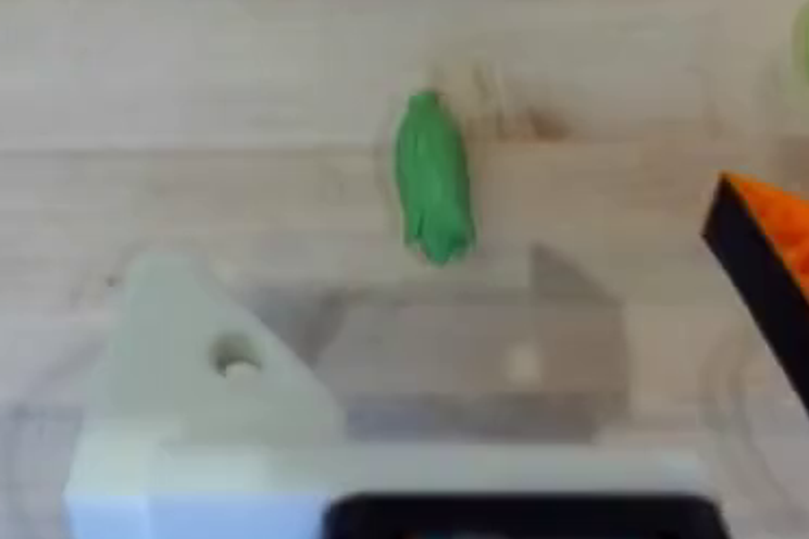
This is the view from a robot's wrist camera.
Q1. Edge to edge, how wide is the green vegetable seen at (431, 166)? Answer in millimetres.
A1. 34 mm

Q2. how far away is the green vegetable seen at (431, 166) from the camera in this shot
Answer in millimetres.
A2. 402 mm

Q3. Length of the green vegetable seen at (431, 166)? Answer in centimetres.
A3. 9.2 cm

